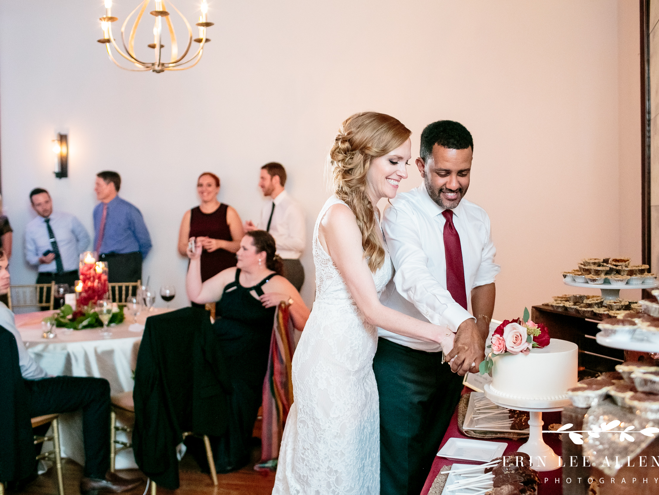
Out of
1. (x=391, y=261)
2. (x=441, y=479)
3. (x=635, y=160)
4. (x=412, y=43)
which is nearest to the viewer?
(x=441, y=479)

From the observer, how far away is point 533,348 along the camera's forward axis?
142cm

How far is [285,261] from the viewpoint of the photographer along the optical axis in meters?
5.48

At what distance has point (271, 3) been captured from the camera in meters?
5.76

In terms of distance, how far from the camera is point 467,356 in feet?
5.00

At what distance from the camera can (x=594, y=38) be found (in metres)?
4.83

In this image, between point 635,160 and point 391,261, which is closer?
point 391,261

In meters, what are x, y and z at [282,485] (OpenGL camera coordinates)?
(-0.15, -0.77, -1.92)

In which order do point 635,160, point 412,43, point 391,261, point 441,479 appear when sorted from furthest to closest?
point 412,43, point 635,160, point 391,261, point 441,479

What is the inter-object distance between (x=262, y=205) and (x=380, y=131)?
4.19 metres

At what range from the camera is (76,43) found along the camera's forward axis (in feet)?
20.4

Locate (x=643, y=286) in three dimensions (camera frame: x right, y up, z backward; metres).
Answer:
(1.05, -0.13, -1.95)

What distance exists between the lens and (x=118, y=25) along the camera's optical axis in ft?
20.0

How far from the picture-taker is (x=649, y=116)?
3.22 meters

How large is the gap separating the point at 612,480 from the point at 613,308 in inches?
47.6

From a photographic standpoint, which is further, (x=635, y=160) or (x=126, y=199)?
(x=126, y=199)

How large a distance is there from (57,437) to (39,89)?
4.50m

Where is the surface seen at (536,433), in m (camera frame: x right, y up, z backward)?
(0.51, -0.45, -1.43)

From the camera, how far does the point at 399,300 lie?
6.95 feet

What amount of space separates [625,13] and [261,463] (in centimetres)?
420

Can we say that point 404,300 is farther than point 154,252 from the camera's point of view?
No

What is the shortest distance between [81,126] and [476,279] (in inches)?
207

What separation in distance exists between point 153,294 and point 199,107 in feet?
8.86
